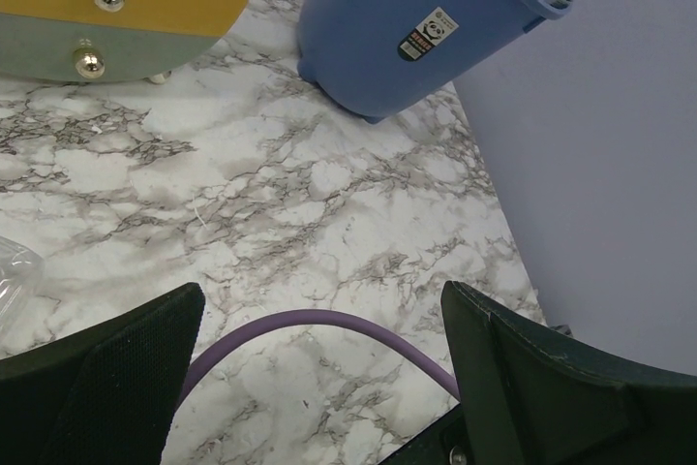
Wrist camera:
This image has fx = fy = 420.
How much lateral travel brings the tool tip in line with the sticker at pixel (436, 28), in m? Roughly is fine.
0.11 m right
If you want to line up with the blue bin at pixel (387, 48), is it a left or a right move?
right
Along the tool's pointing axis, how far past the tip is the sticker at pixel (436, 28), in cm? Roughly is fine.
36 cm
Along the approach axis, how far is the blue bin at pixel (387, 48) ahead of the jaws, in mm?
381 mm
